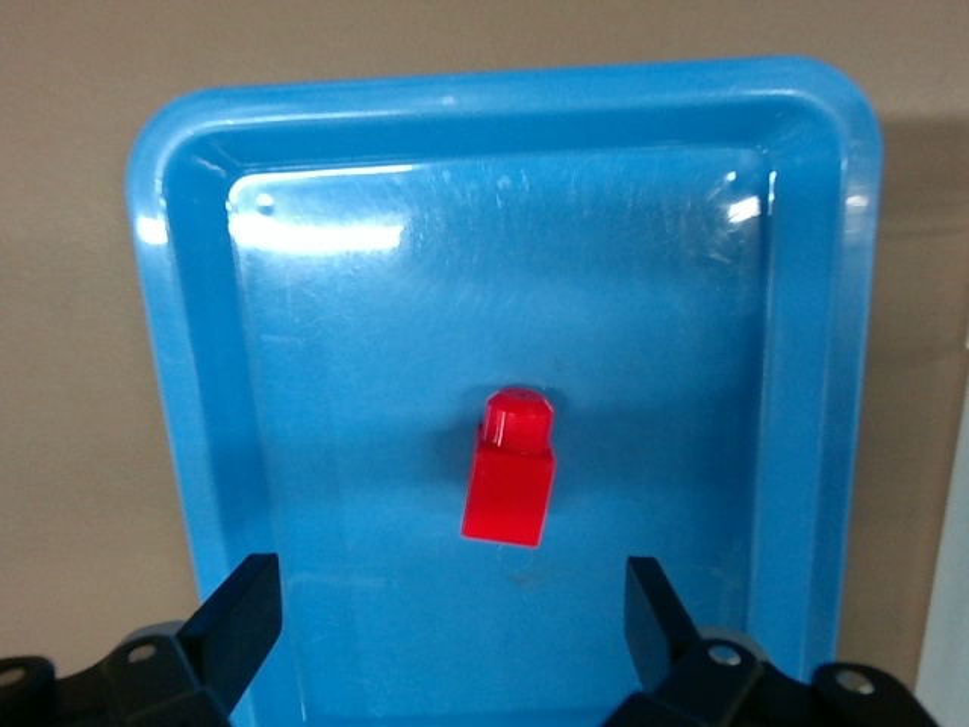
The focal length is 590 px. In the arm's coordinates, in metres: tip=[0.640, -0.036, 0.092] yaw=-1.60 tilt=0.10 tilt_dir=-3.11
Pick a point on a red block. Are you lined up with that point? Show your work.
Red block: at (509, 491)
Spot straight below the gripper: (464, 471)
Offset right in the picture ≈ 0.019 m
Offset up in the picture ≈ 0.003 m
Picture right, in the arm's axes = (cos(yaw), sin(yaw)) = (cos(-1.60), sin(-1.60)) = (-0.029, -1.000)
Picture up, in the arm's axes = (-sin(yaw), cos(yaw)) = (1.000, -0.029)
Move = offset right × picture right + offset up × picture up = 0.019 × (-0.029, -1.000) + 0.003 × (1.000, -0.029) = (0.002, -0.019) m
New position = tip + move = (0.640, -0.036) + (0.002, -0.019) = (0.642, -0.055) m
Distance to move = √(0.002² + (-0.019)²) = 0.019 m
Lined up (within 0.02 m)? 0.019 < 0.02, so yes
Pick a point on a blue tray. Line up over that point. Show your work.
Blue tray: at (633, 243)
Spot straight below the gripper: (464, 471)
Offset right in the picture ≈ 0.071 m
Offset up in the picture ≈ 0.096 m
Picture right, in the arm's axes = (cos(yaw), sin(yaw)) = (cos(-1.60), sin(-1.60)) = (-0.029, -1.000)
Picture up, in the arm's axes = (-sin(yaw), cos(yaw)) = (1.000, -0.029)
Move = offset right × picture right + offset up × picture up = 0.071 × (-0.029, -1.000) + 0.096 × (1.000, -0.029) = (0.094, -0.074) m
New position = tip + move = (0.640, -0.036) + (0.094, -0.074) = (0.734, -0.110) m
Distance to move = √(0.094² + (-0.074)²) = 0.120 m
Already lined up (within 0.02 m)? 0.120 ≥ 0.02, so no
